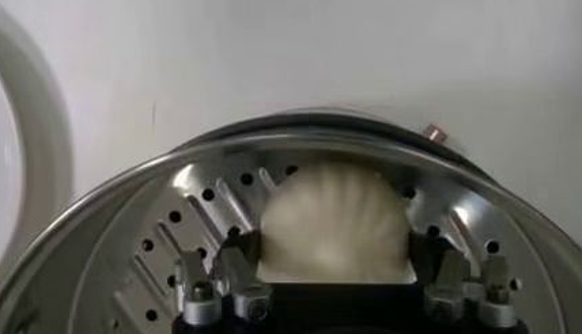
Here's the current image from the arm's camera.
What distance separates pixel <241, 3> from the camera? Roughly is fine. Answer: 36 cm
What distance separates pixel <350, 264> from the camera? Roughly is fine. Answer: 22 cm
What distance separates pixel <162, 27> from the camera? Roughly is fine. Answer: 37 cm
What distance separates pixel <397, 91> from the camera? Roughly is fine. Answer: 37 cm
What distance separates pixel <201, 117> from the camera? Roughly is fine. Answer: 39 cm
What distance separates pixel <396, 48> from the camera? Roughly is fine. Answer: 36 cm
